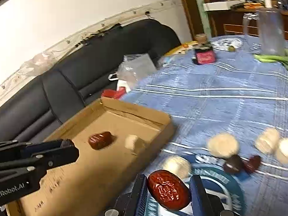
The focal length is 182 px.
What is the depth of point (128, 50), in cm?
113.8
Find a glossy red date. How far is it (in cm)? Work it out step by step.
Position in the image: (168, 192)
Edge pixels: (156, 201), (180, 179)
Apparent span = √((180 - 156)² + (201 - 179)²) = 33 px
Physical span ≈ 2.1 cm
Distance = focal length · physical span / apparent span = 182 · 2.1 / 33 = 11.6 cm
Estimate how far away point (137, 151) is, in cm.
27.7
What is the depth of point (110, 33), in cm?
112.6
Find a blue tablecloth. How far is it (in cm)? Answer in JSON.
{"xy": [228, 106], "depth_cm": 32.0}
